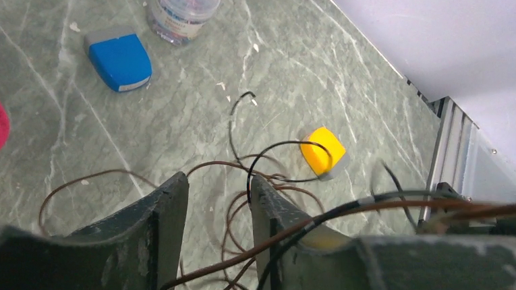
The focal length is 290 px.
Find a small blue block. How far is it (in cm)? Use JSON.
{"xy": [115, 49], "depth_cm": 24.7}
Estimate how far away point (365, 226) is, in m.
0.35
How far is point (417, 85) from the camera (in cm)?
54.4
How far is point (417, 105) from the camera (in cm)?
47.9
